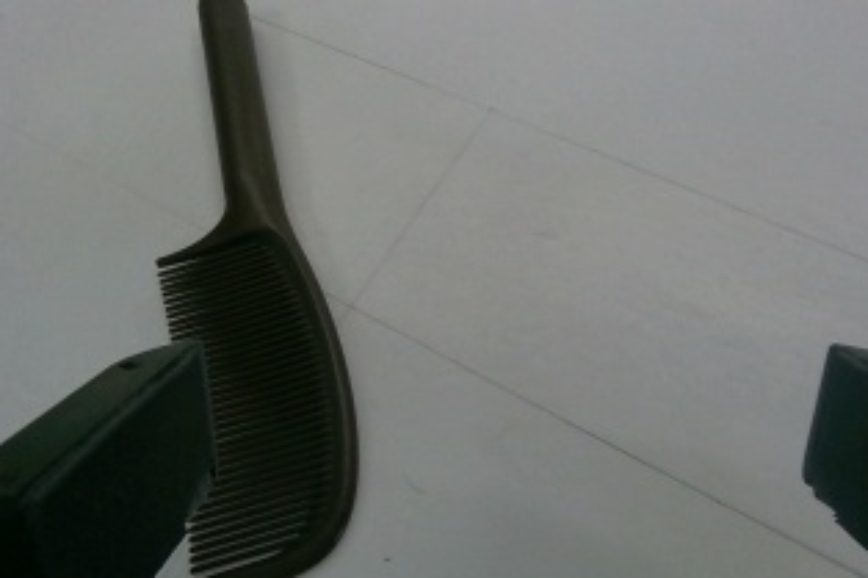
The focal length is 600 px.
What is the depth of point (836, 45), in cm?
22.5
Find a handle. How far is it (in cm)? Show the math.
Location: (228, 37)
Edges: (217, 116), (264, 110)
Size in the image = sqrt((264 - 217)^2 + (116 - 110)^2) = 47 px
True size ≈ 1.6 cm
Distance from the camera = focal length * true size / size in the image = 600 * 1.6 / 47 = 20.4 cm
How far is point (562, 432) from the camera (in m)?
0.17
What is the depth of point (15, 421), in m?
0.18
